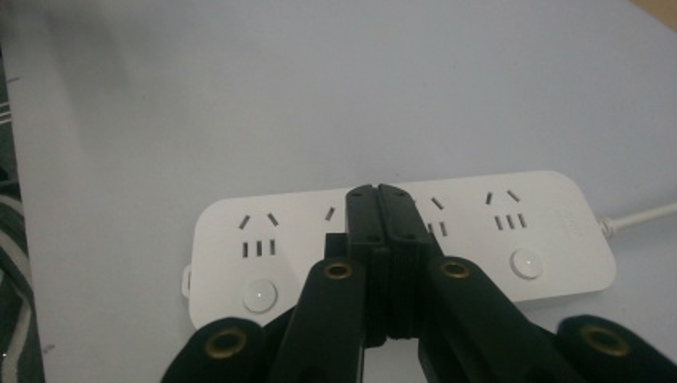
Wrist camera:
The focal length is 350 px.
the round button seen at 259,296 grip opening: 1.5 centimetres
the round button seen at 259,296 distance from viewpoint: 15.4 centimetres
spatial distance the power strip seen at 511,221 to the round button seen at 259,296: 13.0 centimetres
the power strip camera distance: 17.8 centimetres
